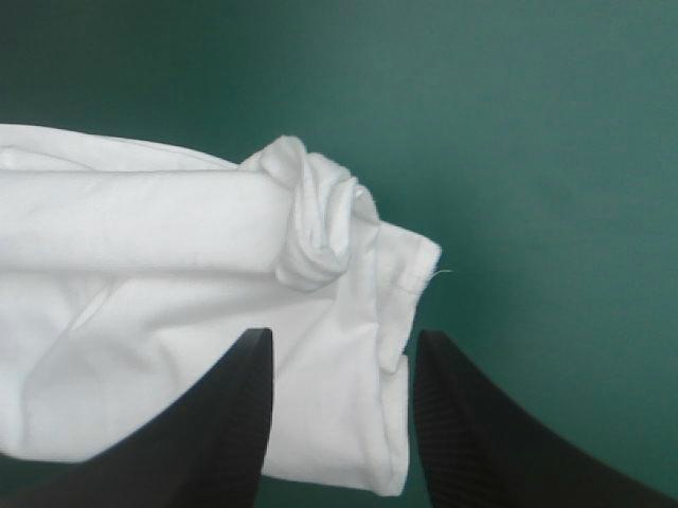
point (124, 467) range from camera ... 67 millimeters
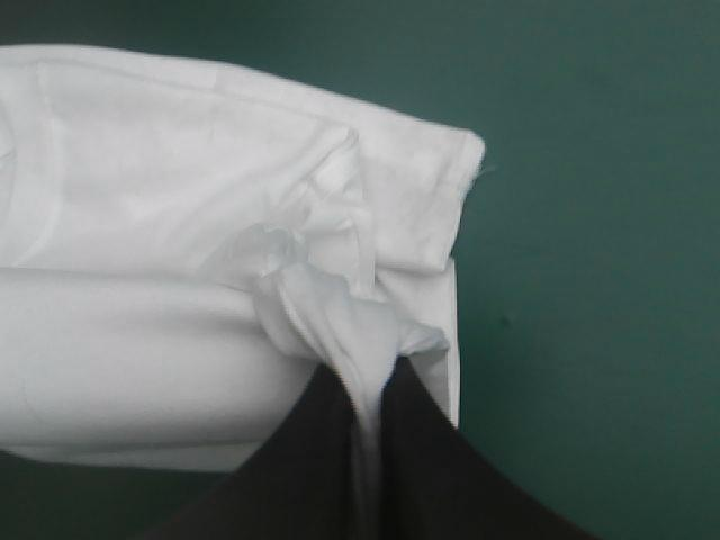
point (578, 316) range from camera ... 224 millimeters
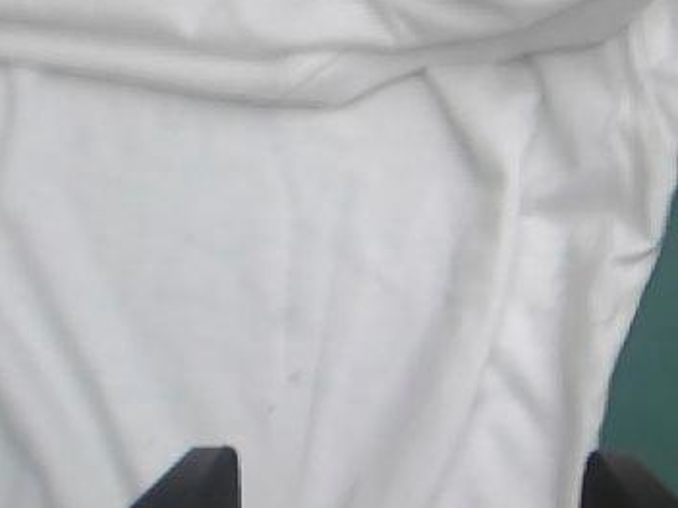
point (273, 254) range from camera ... 374 millimeters
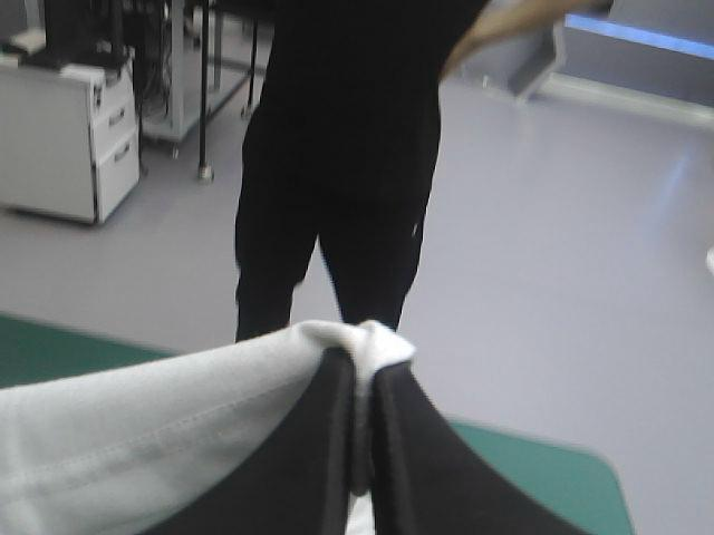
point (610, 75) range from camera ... 4510 millimeters
